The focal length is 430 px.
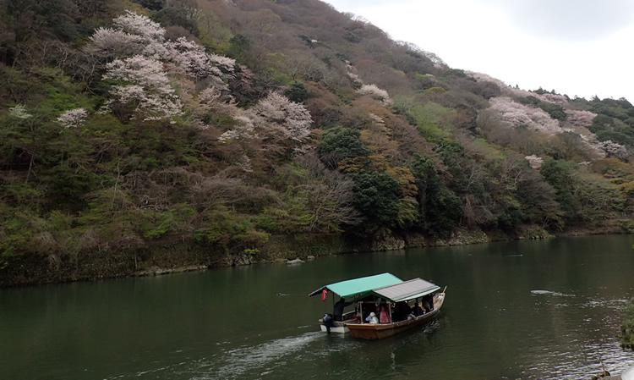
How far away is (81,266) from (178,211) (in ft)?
21.4

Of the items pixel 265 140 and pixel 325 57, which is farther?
pixel 325 57

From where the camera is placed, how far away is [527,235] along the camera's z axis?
51.4 metres

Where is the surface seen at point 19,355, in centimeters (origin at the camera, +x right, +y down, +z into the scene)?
(-845, 469, 1229)

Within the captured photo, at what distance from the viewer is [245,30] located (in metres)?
67.1

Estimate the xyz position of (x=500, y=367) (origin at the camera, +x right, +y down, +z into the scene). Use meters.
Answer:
(4.46, 4.32, 10.52)

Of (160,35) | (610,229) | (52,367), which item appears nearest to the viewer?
(52,367)

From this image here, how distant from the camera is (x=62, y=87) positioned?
30234 mm

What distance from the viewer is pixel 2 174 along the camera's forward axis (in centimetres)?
2588

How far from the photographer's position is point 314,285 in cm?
2169

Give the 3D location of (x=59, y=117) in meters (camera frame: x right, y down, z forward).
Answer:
(-16.49, -4.66, 27.69)

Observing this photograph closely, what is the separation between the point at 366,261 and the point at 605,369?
22305 mm

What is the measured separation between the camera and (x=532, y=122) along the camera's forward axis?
75625 mm

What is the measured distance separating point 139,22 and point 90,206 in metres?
20.8

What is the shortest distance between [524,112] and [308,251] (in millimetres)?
62113

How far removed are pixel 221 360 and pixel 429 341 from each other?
6.20 m

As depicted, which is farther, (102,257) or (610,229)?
(610,229)

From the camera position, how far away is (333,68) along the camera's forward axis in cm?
7194

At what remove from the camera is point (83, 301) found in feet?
63.4

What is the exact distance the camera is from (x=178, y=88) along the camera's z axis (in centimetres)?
3597

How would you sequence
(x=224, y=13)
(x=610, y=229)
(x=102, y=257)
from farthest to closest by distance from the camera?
1. (x=224, y=13)
2. (x=610, y=229)
3. (x=102, y=257)

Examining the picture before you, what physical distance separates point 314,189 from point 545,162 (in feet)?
116

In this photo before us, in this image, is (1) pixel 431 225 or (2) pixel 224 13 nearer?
(1) pixel 431 225
